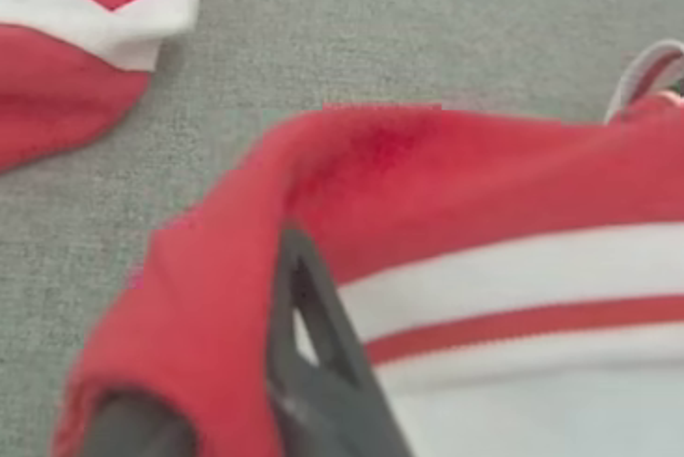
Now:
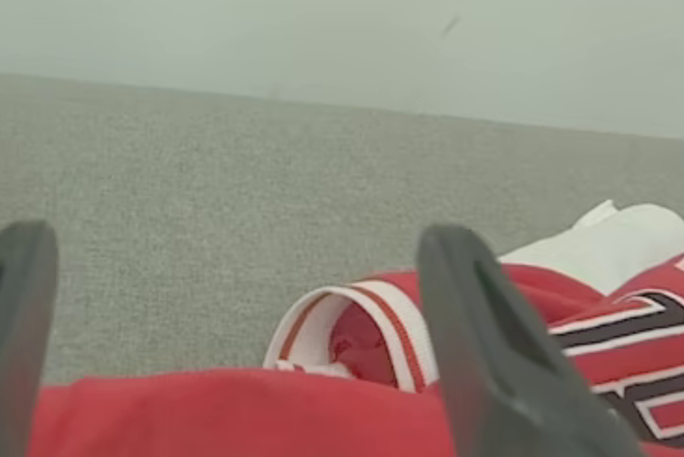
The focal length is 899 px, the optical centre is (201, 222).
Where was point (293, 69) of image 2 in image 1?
out of view
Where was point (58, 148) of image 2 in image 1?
out of view
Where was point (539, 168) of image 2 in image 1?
out of view
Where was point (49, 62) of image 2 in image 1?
out of view
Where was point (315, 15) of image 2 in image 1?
out of view
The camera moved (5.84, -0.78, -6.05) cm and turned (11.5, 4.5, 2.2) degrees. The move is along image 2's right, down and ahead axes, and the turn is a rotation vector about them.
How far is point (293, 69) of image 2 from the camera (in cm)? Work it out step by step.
In image 1: out of view, so can't triangulate
Estimated depth ≈ 65.9 cm
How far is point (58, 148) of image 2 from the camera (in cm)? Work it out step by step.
In image 1: out of view, so can't triangulate
Estimated depth ≈ 38.4 cm
